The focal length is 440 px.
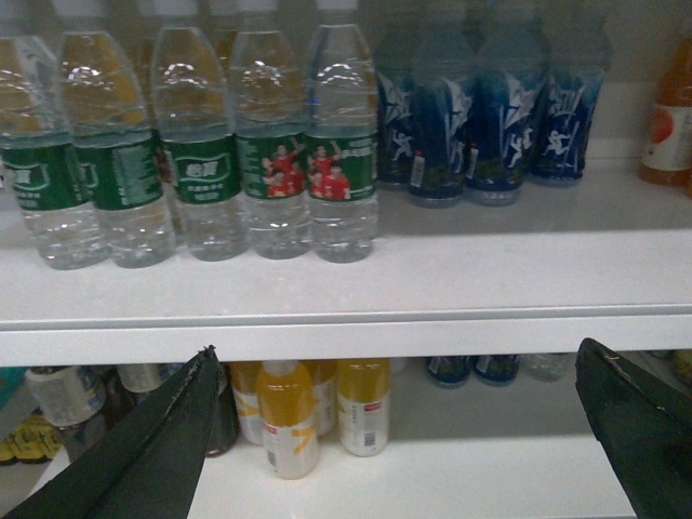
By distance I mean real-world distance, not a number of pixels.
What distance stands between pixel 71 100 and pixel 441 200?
37.9 cm

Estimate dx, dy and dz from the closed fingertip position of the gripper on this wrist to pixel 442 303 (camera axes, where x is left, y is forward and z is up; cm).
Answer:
(-6.2, 25.6, -0.3)

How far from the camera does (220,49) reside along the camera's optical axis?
1.230ft

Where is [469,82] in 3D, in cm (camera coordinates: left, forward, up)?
(-12.4, 47.1, 20.7)

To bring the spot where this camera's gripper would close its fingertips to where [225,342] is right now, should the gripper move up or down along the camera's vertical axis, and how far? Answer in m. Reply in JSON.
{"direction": "down", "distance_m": 0.033}

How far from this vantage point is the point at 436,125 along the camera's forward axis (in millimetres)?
485

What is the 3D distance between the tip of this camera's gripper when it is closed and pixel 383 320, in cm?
24.9

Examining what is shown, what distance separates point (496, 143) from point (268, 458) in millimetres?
466

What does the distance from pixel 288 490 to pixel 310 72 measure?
1.542ft

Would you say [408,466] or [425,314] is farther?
[408,466]

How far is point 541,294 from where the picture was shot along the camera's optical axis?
0.364 meters

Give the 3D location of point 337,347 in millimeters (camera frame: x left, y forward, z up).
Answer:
(14, 346, -61)

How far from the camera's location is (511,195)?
1.731 feet

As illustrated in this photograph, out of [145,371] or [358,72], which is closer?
[358,72]

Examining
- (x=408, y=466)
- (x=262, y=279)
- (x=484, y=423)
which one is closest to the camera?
(x=262, y=279)

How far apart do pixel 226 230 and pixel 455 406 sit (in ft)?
1.411

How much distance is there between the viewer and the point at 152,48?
0.354 m

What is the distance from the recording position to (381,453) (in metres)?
0.574

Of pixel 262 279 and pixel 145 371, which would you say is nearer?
pixel 262 279

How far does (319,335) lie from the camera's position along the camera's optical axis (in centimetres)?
34.3

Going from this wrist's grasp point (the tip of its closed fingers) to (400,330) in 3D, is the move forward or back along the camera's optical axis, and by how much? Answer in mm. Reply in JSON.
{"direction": "forward", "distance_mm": 243}

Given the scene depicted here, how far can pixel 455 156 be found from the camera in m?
0.504

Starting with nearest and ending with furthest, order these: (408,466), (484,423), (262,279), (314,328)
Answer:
(314,328)
(262,279)
(408,466)
(484,423)

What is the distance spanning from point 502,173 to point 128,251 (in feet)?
1.348

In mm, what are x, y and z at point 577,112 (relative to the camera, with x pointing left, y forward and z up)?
(-272, 528, 195)

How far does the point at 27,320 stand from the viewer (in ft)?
1.126

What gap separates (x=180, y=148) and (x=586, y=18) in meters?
0.470
